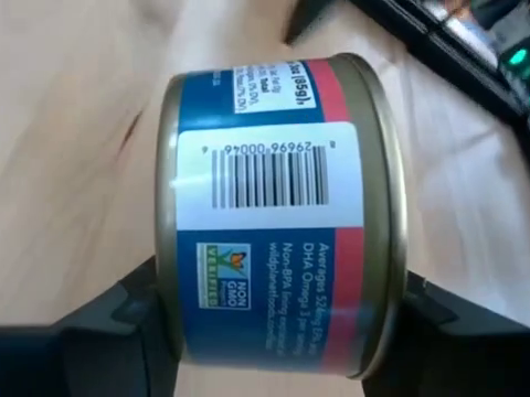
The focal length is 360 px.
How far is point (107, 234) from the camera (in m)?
0.156
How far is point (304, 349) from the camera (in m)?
0.074
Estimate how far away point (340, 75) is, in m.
0.079
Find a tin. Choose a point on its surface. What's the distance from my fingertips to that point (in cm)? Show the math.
Where the fingertips would meet: pixel (256, 259), depth ≈ 10.9 cm
Tin: pixel (282, 233), depth ≈ 6.7 cm
Ahead = object depth - fingertip depth = 6.7 - 10.9 = -4.2 cm
Right of the fingertips ≈ 0.1 cm
Down from the fingertips ≈ -1.2 cm
Total distance = sqrt(ahead^2 + right^2 + down^2) = sqrt((-4.2)^2 + 0.1^2 + (-1.2)^2) = 4.4 cm
